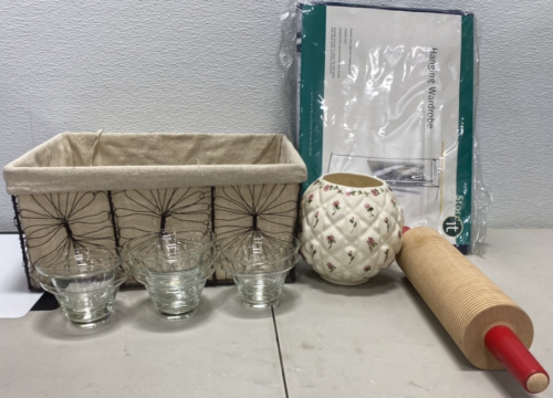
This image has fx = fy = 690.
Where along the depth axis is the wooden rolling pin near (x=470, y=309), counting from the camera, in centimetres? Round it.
70 centimetres

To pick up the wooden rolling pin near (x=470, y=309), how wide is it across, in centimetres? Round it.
7 centimetres

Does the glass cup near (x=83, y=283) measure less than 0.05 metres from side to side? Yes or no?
No

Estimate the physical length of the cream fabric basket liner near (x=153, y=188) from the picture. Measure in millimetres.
349 millimetres

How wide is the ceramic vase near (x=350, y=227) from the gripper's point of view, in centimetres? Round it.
12 centimetres

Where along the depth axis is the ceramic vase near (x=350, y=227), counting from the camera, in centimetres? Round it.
81 centimetres

